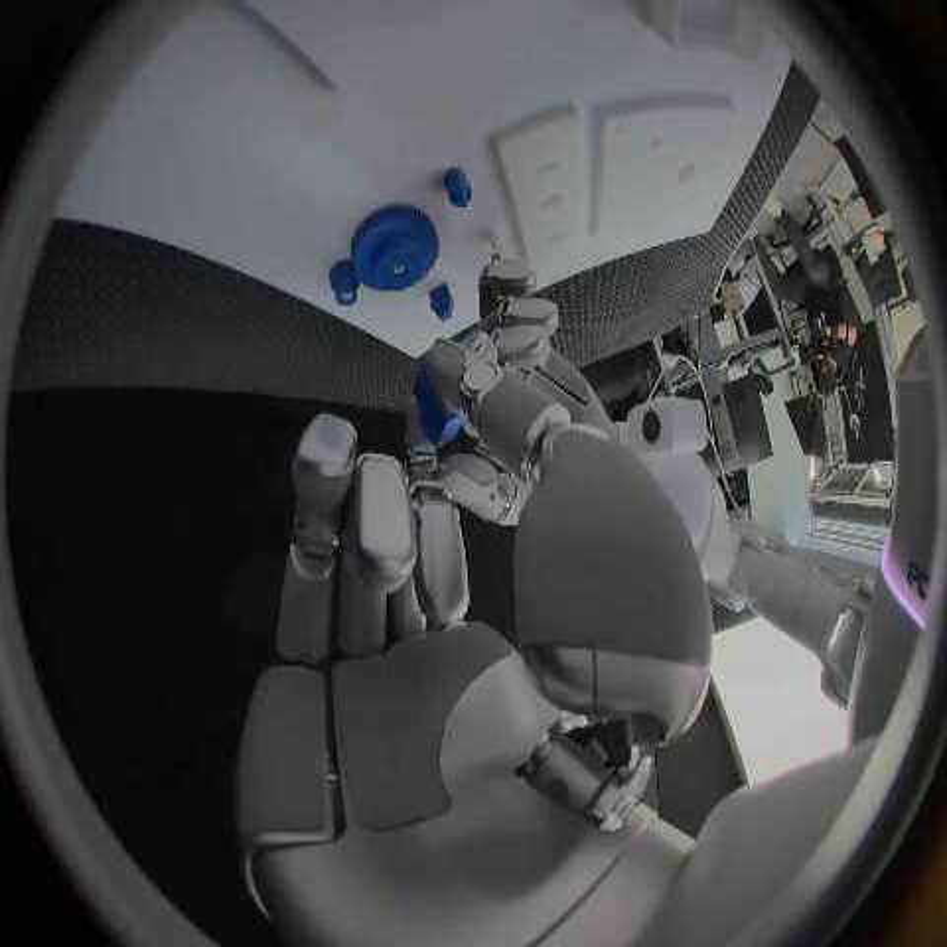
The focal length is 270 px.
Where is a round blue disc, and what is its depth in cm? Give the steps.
Location: (395, 245)
Endpoints: (394, 206), (394, 291)
Span in pixels = 291 − 206 = 85 px
Real span ≈ 4.7 cm
Depth = focal length × real span ÷ span in pixels = 270 × 4.7 ÷ 85 = 14.9 cm
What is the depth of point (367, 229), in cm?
12.9
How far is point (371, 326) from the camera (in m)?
0.235
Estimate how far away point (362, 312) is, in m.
0.211
